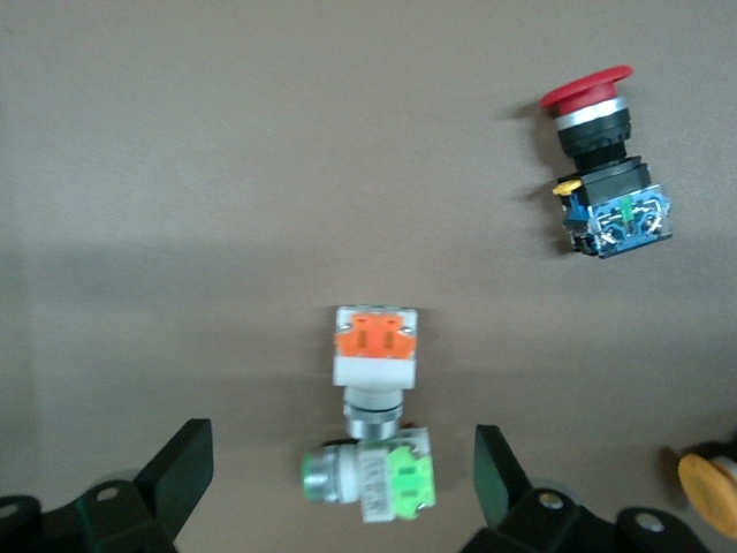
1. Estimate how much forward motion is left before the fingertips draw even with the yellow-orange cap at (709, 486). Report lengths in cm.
Around 4.3 cm
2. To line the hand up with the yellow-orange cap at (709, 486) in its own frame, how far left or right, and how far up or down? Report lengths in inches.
Right 6.7 in, then down 1.5 in
